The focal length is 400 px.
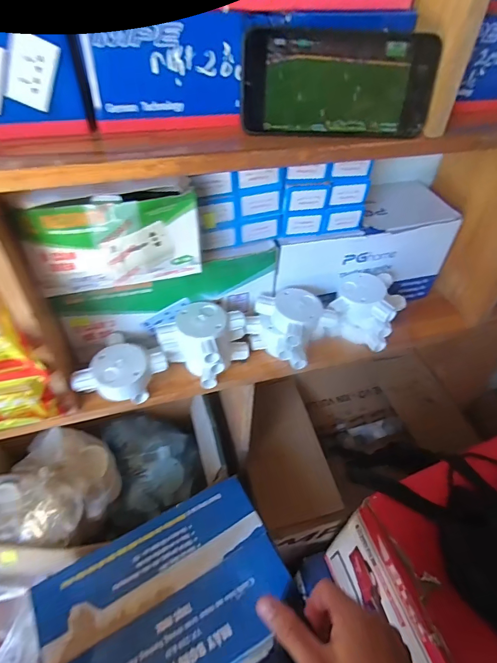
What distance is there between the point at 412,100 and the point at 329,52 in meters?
0.087

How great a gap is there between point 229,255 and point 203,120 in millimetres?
169

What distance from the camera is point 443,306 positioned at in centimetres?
67.6

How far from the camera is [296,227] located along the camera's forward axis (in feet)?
1.664

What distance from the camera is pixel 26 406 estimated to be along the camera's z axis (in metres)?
0.428

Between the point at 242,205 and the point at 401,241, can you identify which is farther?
the point at 401,241

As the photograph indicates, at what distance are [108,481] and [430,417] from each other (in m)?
0.633

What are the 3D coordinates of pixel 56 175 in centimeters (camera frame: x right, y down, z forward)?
(-14.7, -11.9, 30.3)

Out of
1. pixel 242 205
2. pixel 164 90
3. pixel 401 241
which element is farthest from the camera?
pixel 401 241

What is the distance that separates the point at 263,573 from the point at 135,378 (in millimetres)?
317

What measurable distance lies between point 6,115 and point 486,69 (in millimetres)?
455

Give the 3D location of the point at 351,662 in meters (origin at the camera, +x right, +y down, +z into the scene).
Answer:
(0.074, 0.239, 0.287)

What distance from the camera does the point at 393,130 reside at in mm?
362

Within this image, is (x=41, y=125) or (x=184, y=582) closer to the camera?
(x=41, y=125)

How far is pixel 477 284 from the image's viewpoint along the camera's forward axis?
0.602m

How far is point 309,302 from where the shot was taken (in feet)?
1.725

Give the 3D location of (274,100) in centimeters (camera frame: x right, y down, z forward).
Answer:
(2.3, -19.9, 34.2)

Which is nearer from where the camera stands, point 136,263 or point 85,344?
point 136,263

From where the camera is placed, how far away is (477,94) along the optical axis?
1.383 ft

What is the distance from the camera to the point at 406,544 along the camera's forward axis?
477 millimetres

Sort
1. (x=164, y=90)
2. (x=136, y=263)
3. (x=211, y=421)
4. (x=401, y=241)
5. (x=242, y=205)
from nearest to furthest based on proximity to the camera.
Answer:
(x=164, y=90)
(x=136, y=263)
(x=242, y=205)
(x=401, y=241)
(x=211, y=421)

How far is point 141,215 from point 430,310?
541 mm

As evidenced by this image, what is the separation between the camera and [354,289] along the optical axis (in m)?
0.548
